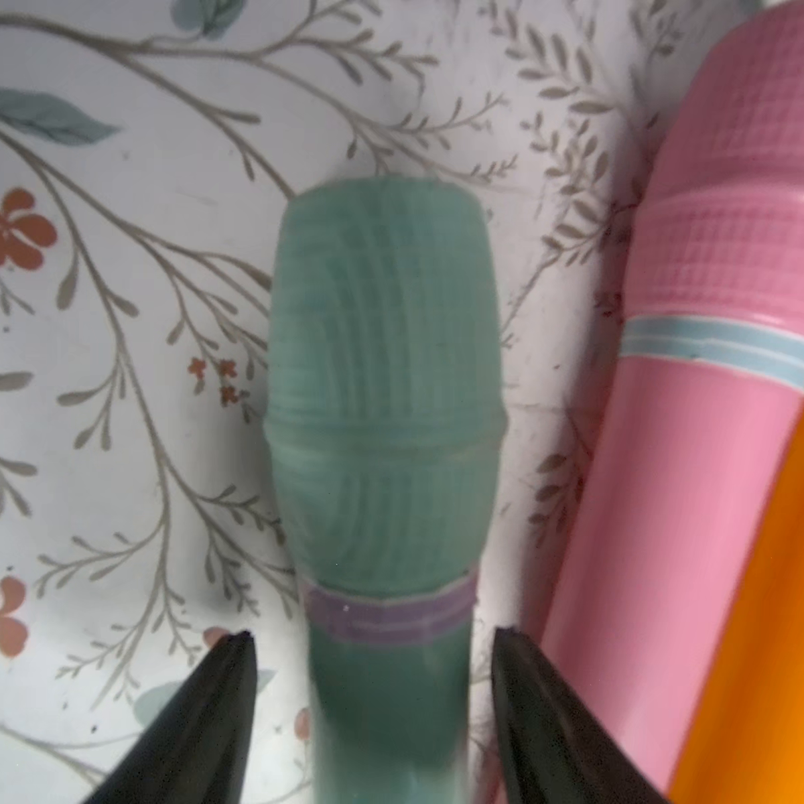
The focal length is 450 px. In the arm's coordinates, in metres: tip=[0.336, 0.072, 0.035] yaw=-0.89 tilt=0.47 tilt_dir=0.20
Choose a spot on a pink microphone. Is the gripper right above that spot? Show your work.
Pink microphone: pixel (768, 219)
Spot straight below the gripper: (350, 609)
Gap right in the picture ≈ 0.075 m
Gap up in the picture ≈ 0.083 m
Picture right, in the arm's axes = (cos(yaw), sin(yaw)) = (cos(-0.89), sin(-0.89)) = (0.629, -0.777)
Picture up, in the arm's axes = (-sin(yaw), cos(yaw)) = (0.777, 0.629)
Move = gap right · picture right + gap up · picture up = 0.075 · (0.629, -0.777) + 0.083 · (0.777, 0.629) = (0.112, -0.006) m
Goal = tip + move = (0.336, 0.072) + (0.112, -0.006) = (0.448, 0.066) m
Distance to move = √(0.112² + (-0.006)²) = 0.112 m
Lined up (within 0.02 m)? 0.112 ≥ 0.02, so no
